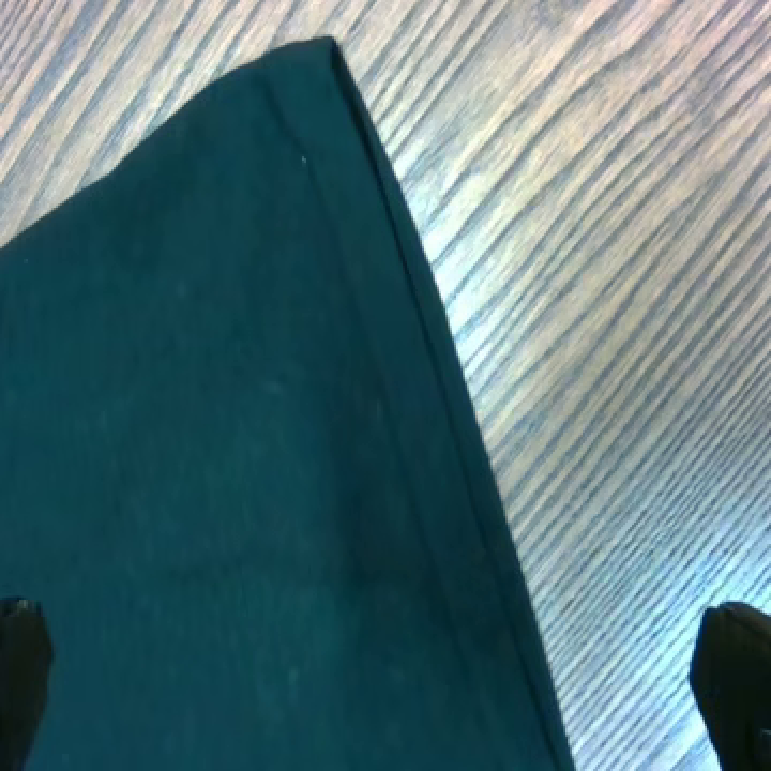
In the direction the gripper is pointing, how far off is the dark fabric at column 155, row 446? Answer: ~0.121 m
What's the lateral misalignment of the dark fabric relative to the jaws? Answer: left: 0.070 m
